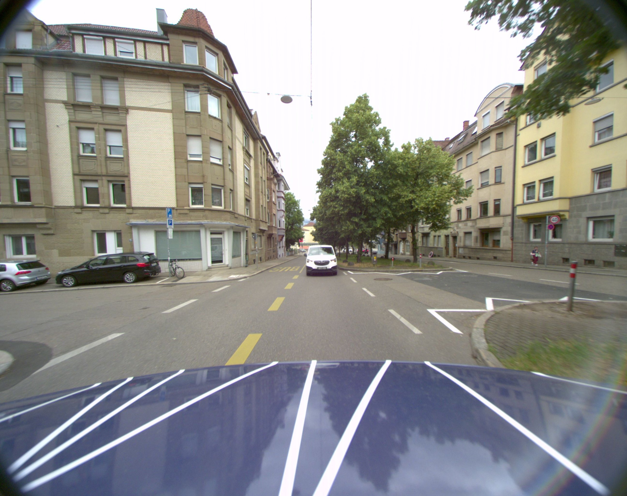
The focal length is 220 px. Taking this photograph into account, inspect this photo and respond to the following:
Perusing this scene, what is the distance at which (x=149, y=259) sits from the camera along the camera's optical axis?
13.2 meters

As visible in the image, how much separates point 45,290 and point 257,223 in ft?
51.5

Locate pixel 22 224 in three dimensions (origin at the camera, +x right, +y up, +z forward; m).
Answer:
(-17.46, 1.56, 13.16)

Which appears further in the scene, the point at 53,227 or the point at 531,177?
the point at 531,177

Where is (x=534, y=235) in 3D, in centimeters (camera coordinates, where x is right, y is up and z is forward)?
(1884, 129, 1887)

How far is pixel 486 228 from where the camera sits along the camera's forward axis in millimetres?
22915

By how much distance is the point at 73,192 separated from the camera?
13.9 metres

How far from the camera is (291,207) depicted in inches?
2199

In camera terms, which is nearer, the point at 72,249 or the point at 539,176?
the point at 72,249

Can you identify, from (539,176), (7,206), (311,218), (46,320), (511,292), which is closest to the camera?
(46,320)

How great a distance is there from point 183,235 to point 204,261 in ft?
7.37

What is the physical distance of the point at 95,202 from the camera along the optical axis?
1644 cm

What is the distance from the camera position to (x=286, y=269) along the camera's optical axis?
19182 millimetres

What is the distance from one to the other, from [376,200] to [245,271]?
11.2m

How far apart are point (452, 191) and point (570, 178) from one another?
7.84 m

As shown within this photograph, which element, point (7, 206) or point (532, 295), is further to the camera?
point (7, 206)

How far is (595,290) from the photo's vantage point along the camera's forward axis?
811cm

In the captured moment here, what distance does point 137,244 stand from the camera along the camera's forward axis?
14.6m

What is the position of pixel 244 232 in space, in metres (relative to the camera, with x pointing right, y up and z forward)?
(-6.34, 1.61, 19.79)

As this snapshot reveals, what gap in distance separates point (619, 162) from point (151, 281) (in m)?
28.9

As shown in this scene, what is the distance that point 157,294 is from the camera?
9.84 m

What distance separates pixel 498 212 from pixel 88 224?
37.3 m

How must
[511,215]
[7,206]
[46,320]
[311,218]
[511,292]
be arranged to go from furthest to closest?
[311,218], [511,215], [7,206], [511,292], [46,320]
